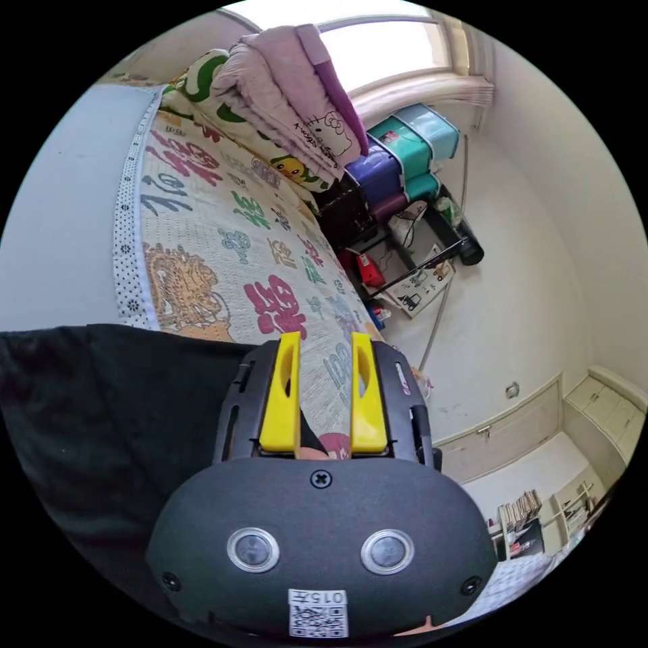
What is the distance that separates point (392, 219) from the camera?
160.1 centimetres

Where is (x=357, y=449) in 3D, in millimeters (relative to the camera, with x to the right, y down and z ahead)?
(11, 44, 61)

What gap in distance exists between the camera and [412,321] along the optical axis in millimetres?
2096

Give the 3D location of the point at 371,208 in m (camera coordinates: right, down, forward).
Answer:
(0.428, -1.156, 1.554)

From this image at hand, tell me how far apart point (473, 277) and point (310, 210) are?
196.5 centimetres

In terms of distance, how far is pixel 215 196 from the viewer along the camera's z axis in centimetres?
30.3

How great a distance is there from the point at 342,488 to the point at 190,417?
0.547 feet

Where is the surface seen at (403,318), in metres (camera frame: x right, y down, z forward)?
(0.903, -0.140, 2.119)

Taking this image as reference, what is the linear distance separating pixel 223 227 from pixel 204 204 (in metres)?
0.07

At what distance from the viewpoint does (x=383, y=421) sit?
6.9 cm

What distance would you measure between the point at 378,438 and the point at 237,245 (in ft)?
1.21

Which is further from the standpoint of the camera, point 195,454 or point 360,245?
point 360,245

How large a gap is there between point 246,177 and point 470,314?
7.931 ft

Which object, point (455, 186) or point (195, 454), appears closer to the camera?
point (195, 454)

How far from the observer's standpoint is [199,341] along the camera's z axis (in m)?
0.18

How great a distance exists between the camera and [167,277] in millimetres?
171

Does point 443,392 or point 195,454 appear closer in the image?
point 195,454

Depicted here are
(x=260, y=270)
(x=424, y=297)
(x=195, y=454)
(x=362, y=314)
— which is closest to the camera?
(x=195, y=454)

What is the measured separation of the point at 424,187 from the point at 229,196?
1.90 m

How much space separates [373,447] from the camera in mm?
61

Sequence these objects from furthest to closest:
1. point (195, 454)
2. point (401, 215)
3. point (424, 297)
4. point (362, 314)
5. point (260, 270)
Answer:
point (424, 297) → point (401, 215) → point (362, 314) → point (260, 270) → point (195, 454)

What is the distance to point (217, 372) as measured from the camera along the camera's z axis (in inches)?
7.47

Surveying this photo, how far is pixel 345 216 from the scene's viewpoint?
57.24 inches
